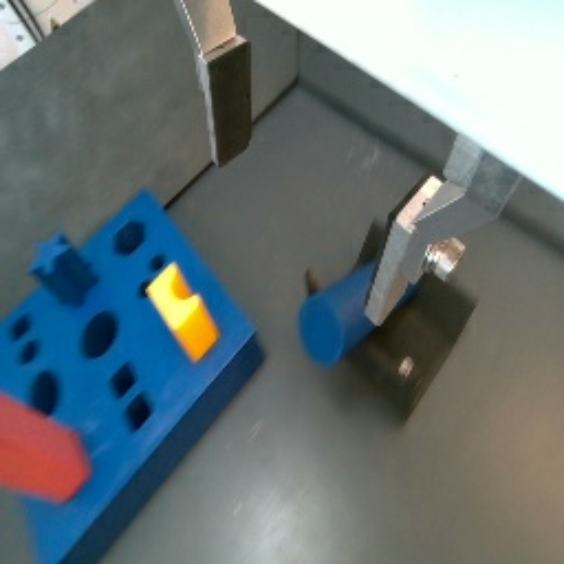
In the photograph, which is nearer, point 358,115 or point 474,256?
point 474,256

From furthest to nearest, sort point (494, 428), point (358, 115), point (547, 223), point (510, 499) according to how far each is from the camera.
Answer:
point (358, 115) → point (547, 223) → point (494, 428) → point (510, 499)

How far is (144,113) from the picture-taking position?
1.538 ft

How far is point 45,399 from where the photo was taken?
1.202 ft

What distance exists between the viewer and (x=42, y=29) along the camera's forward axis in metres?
0.522

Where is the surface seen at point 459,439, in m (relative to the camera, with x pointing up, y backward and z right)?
(-0.104, -0.307, 0.165)

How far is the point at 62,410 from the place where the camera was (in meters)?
0.332

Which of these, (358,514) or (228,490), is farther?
(228,490)

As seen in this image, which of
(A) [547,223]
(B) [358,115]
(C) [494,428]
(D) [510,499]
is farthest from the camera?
(B) [358,115]

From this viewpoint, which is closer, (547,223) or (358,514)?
(358,514)

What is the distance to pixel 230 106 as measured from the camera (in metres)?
0.130

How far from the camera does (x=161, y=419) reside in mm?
311

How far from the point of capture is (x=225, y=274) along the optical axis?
0.429 meters

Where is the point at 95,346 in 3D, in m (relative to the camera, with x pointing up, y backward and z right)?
(-0.053, -0.385, -0.201)

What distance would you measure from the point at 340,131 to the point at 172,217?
258 millimetres

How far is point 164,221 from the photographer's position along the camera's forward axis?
0.415 metres

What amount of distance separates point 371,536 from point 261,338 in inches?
7.01

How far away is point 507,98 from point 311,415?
0.996 ft

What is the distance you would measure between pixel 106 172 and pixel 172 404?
273mm

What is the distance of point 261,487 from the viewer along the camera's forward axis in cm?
32.0

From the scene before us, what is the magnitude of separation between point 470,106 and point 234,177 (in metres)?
0.452

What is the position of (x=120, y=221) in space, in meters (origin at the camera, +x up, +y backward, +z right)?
(0.059, -0.429, -0.194)

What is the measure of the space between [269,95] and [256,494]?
43.0cm
